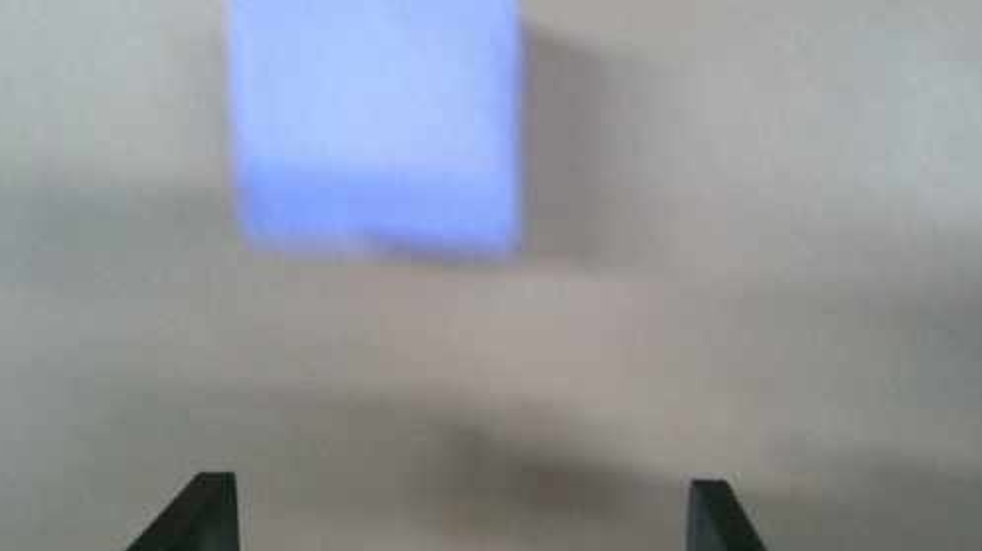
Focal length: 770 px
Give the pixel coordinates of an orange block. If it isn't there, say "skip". skip
